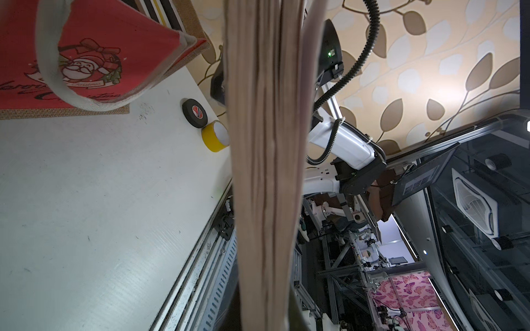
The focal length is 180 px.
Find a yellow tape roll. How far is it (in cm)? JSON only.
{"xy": [214, 132], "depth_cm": 57.9}
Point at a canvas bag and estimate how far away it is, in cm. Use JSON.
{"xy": [113, 52], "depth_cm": 24.6}
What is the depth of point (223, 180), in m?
0.610
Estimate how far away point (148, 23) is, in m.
0.211
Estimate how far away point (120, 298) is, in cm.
28.0
